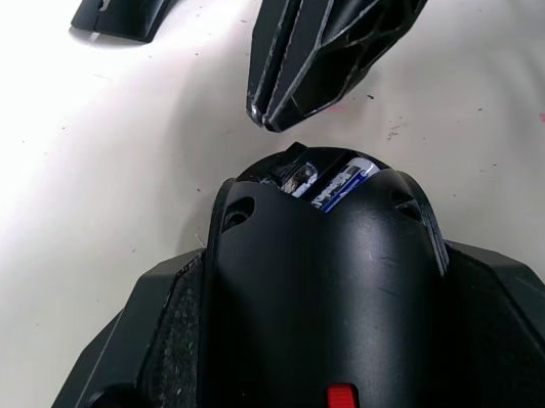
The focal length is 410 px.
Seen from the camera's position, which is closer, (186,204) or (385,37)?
(385,37)

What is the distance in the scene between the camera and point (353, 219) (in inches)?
3.64

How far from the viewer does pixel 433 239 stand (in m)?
0.095

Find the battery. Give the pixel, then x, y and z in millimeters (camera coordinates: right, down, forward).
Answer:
[345, 181], at (18, -6, 99)

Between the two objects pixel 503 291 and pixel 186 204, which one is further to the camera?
pixel 186 204

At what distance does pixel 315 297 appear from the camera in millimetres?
82

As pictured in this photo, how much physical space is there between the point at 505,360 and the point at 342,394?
28 mm

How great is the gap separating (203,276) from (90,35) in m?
0.198

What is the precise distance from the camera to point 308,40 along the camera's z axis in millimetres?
87

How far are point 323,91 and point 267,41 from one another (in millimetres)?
18

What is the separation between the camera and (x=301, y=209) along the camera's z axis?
0.096m

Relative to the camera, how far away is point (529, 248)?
114mm

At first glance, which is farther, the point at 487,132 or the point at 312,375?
the point at 487,132

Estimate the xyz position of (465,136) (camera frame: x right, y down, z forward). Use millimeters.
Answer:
(71, -25, 145)

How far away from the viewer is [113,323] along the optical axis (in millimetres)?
64

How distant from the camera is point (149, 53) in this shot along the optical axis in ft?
0.686

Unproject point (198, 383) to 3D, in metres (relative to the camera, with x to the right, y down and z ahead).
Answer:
(-0.014, 0.035, 0.077)

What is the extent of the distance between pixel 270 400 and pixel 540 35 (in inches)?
7.76
